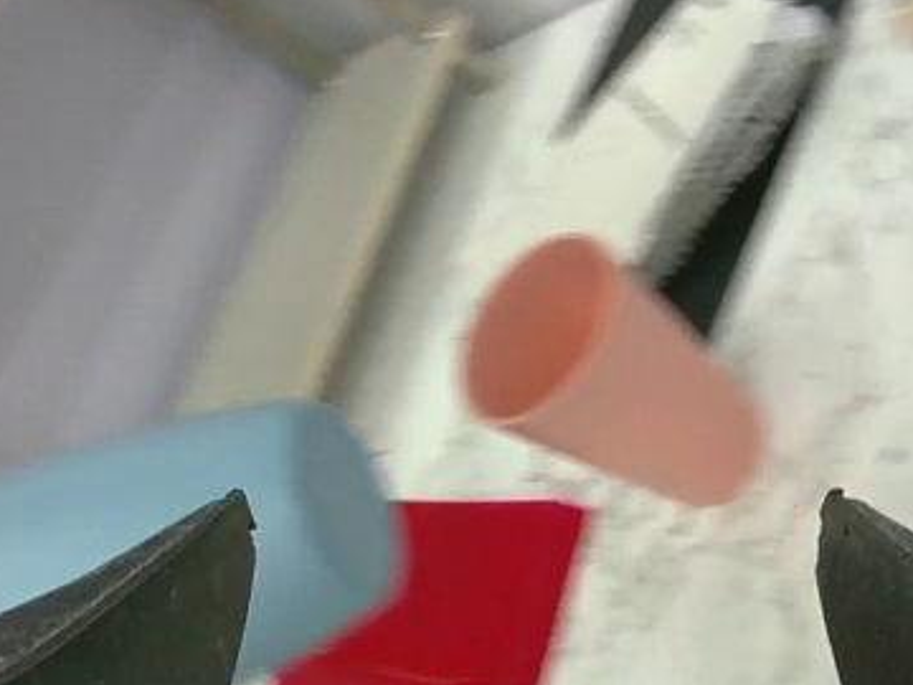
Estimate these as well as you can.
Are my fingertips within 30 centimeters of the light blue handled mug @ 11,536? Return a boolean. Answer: true
